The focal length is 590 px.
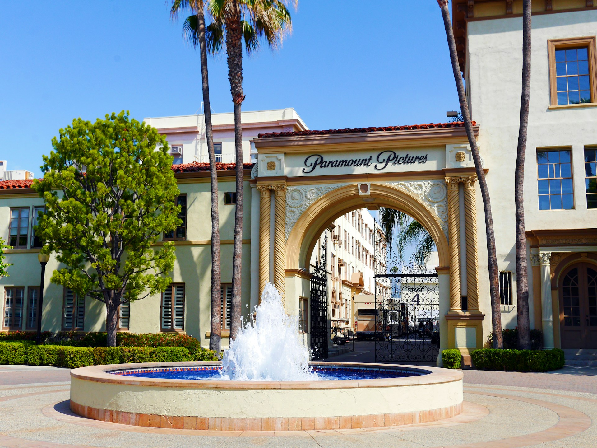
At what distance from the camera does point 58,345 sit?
20859 mm

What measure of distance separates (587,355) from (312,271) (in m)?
11.2

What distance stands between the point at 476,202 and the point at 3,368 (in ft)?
55.5

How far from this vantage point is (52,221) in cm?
2077

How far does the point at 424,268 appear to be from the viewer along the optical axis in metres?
32.5

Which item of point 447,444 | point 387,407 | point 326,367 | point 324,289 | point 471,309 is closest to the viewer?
point 447,444

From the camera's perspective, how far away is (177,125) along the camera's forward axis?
54.2 m

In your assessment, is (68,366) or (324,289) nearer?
(68,366)

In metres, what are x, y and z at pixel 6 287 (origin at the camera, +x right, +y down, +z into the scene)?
(-12.22, 2.65, 24.70)

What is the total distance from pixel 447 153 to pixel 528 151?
2.90 meters

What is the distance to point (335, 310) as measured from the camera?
158 feet

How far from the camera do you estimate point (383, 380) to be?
8844 mm

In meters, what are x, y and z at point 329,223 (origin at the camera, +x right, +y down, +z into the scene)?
(1.24, -0.03, 23.89)

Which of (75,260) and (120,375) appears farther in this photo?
(75,260)

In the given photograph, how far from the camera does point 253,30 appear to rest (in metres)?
21.0

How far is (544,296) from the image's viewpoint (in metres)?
19.4

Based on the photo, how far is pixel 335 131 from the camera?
21.5 metres

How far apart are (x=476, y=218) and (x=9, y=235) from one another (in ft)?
62.6

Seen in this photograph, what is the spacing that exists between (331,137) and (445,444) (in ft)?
50.1

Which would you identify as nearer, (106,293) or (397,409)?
(397,409)

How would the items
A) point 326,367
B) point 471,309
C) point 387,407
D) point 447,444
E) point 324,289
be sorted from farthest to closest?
1. point 324,289
2. point 471,309
3. point 326,367
4. point 387,407
5. point 447,444

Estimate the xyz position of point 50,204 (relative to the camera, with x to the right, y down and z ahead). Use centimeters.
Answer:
(-854, -66, 2028)

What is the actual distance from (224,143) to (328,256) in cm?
1497
